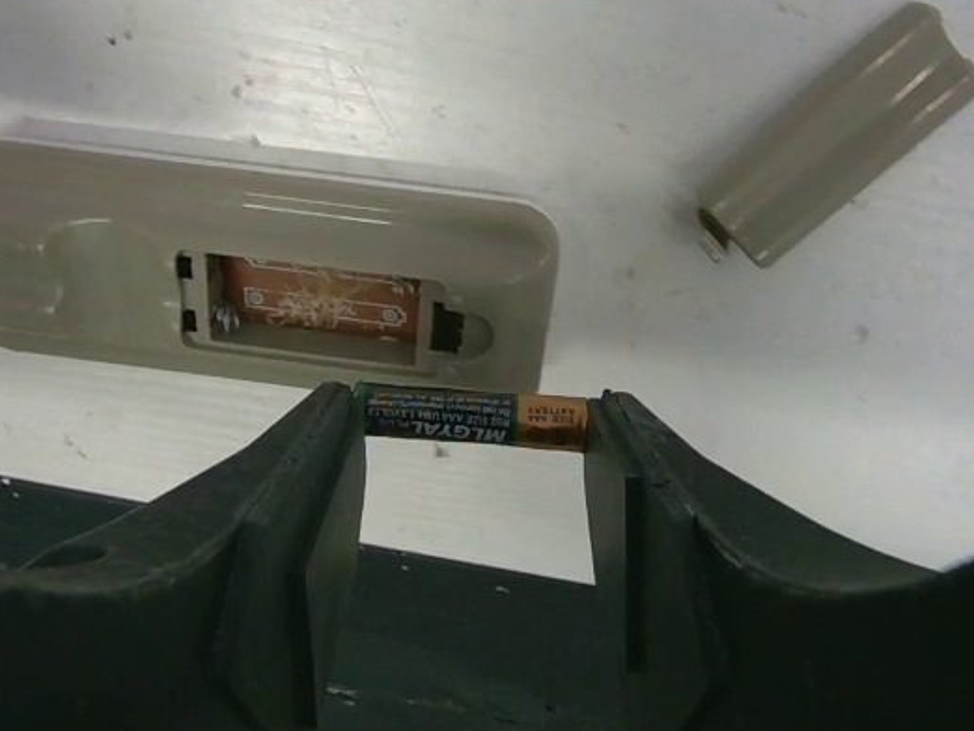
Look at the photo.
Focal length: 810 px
[request] If I'm looking through this camera, how far away is the greyish-beige battery cover? In cm, please. Tell me briefly.
[reply] Roughly 16.0 centimetres.
[request] If I'm looking through this camera, how far away is the remote control? In cm, please. Tell me briefly.
[reply] Roughly 16.6 centimetres.
[request] If I'm looking through this camera, how far away is the black-and-gold battery? In cm, please. Tell me briefly.
[reply] Roughly 14.2 centimetres.
